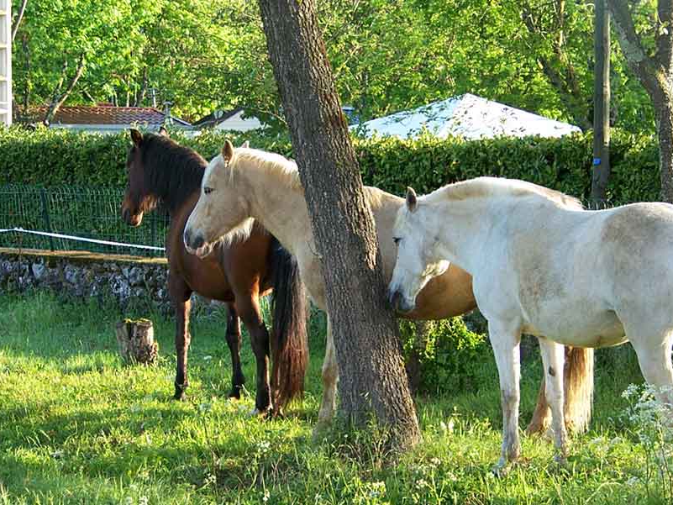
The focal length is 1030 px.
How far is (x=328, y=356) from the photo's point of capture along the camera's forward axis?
7.56 m

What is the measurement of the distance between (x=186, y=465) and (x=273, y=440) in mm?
664

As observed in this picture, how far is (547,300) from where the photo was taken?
574 cm

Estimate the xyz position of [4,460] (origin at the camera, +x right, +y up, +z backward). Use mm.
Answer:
(-2165, -1354, -6775)

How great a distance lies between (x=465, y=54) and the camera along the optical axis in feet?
82.7

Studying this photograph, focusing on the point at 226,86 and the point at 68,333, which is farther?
the point at 226,86

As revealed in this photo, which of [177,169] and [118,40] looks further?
[118,40]

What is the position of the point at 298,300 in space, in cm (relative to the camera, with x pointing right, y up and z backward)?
(-30, -38, -819)

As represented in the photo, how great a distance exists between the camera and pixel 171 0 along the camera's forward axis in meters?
41.8

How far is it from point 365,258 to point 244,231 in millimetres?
1980

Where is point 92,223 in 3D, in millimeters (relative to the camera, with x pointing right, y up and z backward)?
(-3788, 457, -16117)

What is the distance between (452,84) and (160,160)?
1641 centimetres

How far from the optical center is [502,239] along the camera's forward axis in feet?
20.1

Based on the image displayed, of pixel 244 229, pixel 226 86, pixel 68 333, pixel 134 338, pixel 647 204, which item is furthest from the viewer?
pixel 226 86

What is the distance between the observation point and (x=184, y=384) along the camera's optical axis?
8.87 meters

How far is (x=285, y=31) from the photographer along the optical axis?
6.18 meters

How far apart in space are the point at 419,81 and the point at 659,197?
13277 mm

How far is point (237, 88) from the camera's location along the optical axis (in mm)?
21691

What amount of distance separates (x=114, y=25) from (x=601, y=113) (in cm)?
2788

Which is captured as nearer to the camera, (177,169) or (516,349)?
(516,349)

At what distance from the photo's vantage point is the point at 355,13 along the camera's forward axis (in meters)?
22.1

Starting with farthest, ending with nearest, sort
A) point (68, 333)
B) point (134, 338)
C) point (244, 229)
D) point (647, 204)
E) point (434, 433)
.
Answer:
point (68, 333) → point (134, 338) → point (244, 229) → point (434, 433) → point (647, 204)

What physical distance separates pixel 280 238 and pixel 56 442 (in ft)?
7.16
